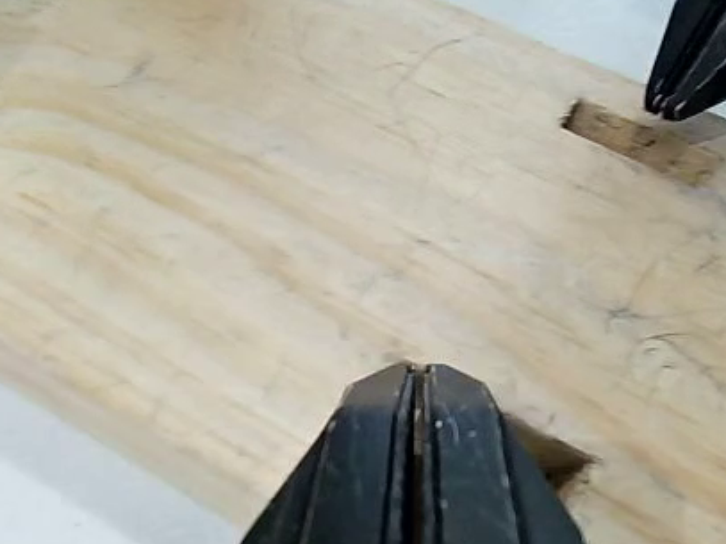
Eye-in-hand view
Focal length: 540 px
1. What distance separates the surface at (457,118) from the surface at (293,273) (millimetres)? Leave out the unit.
61
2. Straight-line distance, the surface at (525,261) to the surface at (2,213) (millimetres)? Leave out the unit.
105
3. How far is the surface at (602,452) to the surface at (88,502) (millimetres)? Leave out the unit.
100
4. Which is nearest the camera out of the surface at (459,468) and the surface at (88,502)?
surface at (459,468)
